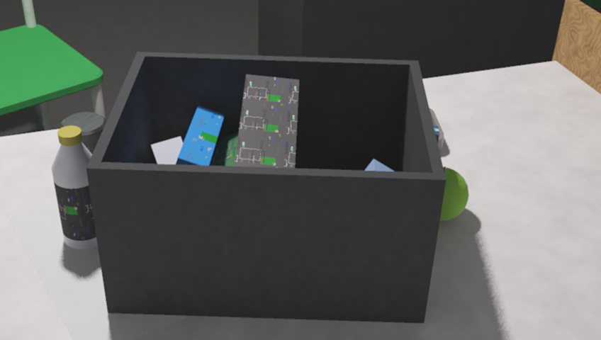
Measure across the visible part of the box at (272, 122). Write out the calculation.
Actual size ≈ 7.1 cm
Endpoints: (240, 120), (296, 124)
Size in pixels = √((296 − 240)² + (124 − 120)²) = 56 px
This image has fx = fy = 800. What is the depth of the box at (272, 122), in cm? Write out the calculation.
Distance from the camera = focal length × actual size / size in pixels = 800 × 7.1 / 56 = 101.4 cm
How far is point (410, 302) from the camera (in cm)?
99.0
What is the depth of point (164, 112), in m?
1.175
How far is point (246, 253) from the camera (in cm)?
95.1
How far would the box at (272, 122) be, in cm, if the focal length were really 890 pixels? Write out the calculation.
Distance from the camera = focal length × actual size / size in pixels = 890 × 7.1 / 56 = 112.8 cm
